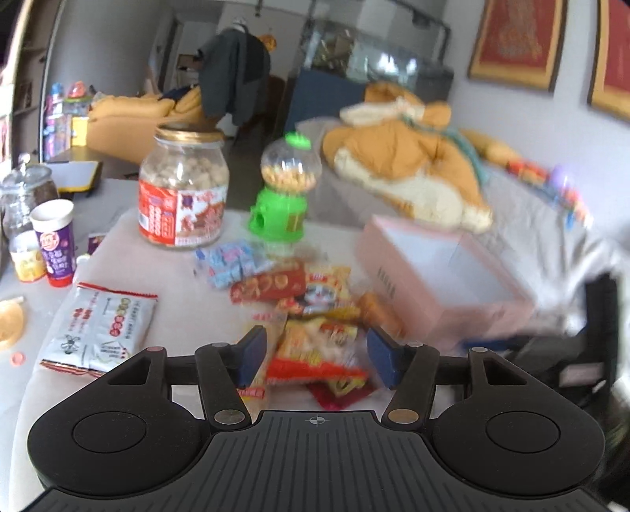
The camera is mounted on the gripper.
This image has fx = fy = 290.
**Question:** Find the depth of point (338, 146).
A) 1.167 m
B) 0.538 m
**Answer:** A) 1.167 m

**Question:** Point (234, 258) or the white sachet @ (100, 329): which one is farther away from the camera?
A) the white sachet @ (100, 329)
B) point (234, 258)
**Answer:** B) point (234, 258)

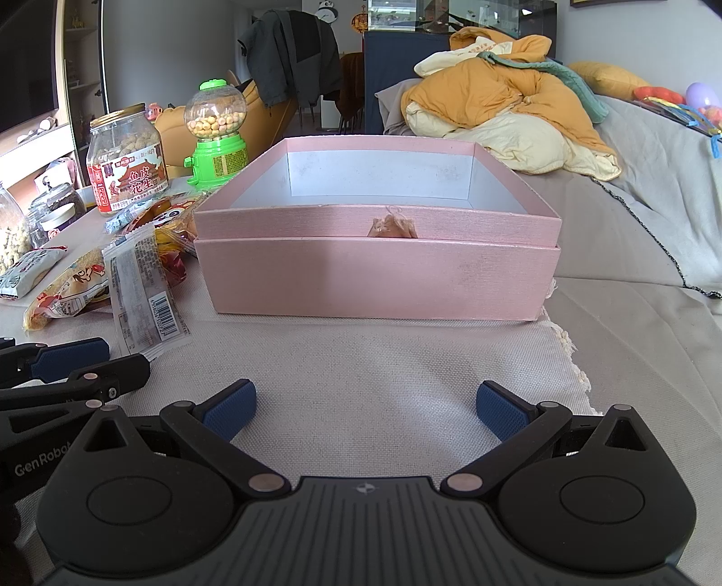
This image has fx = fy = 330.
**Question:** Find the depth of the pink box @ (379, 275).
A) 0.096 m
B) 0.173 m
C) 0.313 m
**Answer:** B) 0.173 m

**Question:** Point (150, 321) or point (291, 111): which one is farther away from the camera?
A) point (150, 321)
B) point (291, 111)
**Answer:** B) point (291, 111)

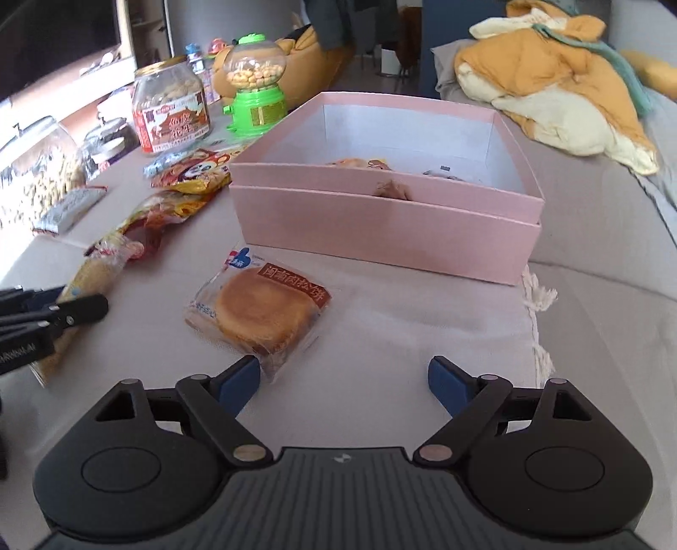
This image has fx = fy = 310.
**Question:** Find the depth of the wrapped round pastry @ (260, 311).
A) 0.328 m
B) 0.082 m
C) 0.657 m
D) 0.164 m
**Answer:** D) 0.164 m

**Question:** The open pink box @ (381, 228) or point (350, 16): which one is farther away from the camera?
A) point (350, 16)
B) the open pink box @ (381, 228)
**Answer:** A) point (350, 16)

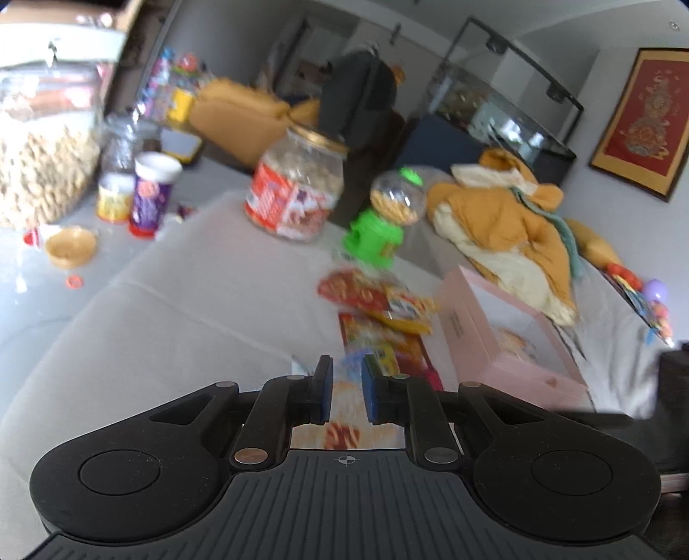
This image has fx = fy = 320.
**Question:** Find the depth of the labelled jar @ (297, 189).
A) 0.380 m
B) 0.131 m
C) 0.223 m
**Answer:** A) 0.380 m

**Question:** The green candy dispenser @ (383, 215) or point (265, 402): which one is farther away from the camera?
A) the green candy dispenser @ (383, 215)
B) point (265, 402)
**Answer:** A) the green candy dispenser @ (383, 215)

